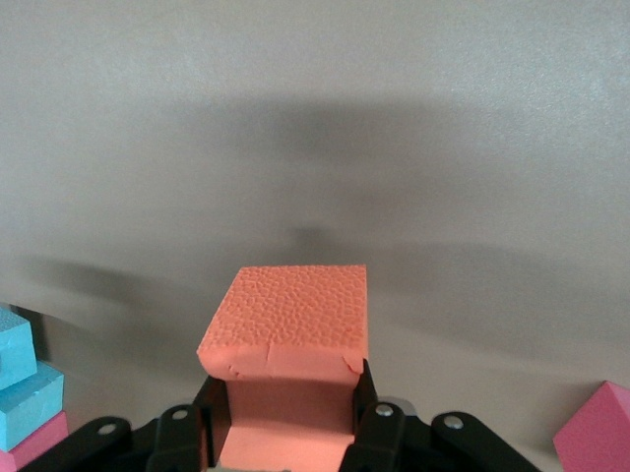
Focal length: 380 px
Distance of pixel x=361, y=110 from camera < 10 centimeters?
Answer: No
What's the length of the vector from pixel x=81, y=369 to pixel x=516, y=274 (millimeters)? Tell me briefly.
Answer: The direct distance between pixel x=81, y=369 and pixel x=516, y=274 works out to 432 millimeters.
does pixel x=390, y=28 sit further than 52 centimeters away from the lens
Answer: No
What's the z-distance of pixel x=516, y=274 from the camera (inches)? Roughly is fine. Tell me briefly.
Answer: Looking through the camera, pixel x=516, y=274 is about 9 inches away.
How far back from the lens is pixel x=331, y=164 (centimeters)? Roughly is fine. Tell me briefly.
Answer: In camera coordinates, pixel x=331, y=164 has a depth of 25 centimeters.
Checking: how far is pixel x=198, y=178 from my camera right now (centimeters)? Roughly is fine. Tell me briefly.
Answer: In this image, the depth of pixel x=198, y=178 is roughly 29 centimeters.
